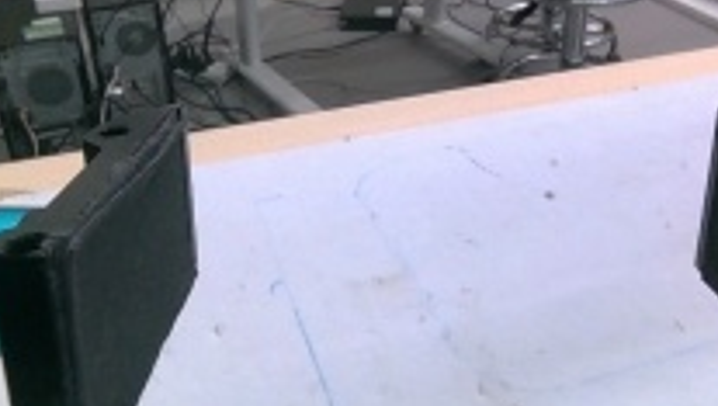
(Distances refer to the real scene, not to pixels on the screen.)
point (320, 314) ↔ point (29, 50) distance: 1.22 meters
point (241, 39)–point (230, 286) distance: 1.62 meters
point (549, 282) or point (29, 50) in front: point (549, 282)
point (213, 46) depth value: 2.07 meters
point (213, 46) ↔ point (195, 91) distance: 0.23 meters
